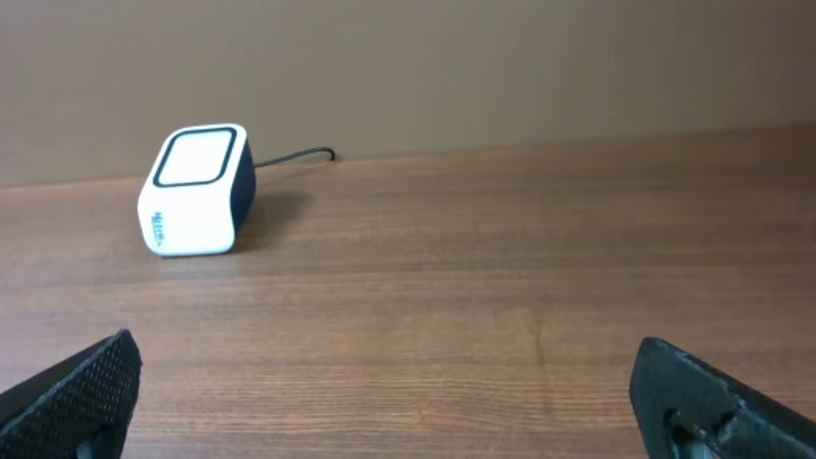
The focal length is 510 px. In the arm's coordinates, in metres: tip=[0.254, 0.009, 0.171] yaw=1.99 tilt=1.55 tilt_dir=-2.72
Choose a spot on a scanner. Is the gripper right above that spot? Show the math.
Scanner: at (194, 191)
Spot straight below the gripper: below the image
Error right in the image ~ -0.191 m
Error up in the image ~ 0.340 m
Image right, in the arm's axes = (cos(yaw), sin(yaw)) = (cos(1.99), sin(1.99)) = (-0.407, 0.913)
Image up, in the arm's axes = (-sin(yaw), cos(yaw)) = (-0.913, -0.407)
Move = error right * image right + error up * image up = -0.191 * (-0.407, 0.913) + 0.340 * (-0.913, -0.407) = (-0.233, -0.313) m
Goal = tip + move = (0.254, 0.009) + (-0.233, -0.313) = (0.021, -0.304) m
Distance to move = sqrt((-0.233)**2 + (-0.313)**2) = 0.390 m
Lined up (within 0.02 m)? 0.390 >= 0.02, so no
